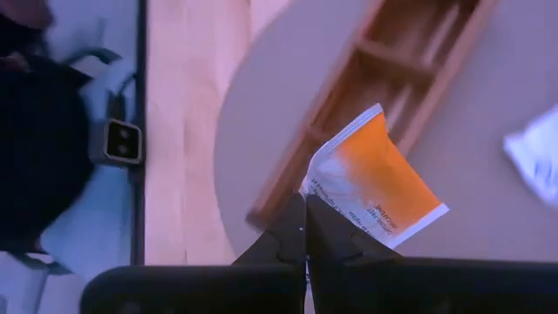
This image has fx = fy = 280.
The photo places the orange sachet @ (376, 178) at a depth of 11.8cm.
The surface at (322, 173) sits 11.3cm from the camera.
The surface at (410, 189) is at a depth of 12.1cm.
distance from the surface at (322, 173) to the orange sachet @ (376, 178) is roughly 2.4cm
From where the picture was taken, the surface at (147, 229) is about 31.8cm away.
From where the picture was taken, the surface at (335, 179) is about 11.4cm away.
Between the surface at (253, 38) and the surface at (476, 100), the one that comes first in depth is the surface at (476, 100).
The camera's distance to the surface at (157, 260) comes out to 30.5cm.
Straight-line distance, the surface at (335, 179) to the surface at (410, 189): 3.5cm.
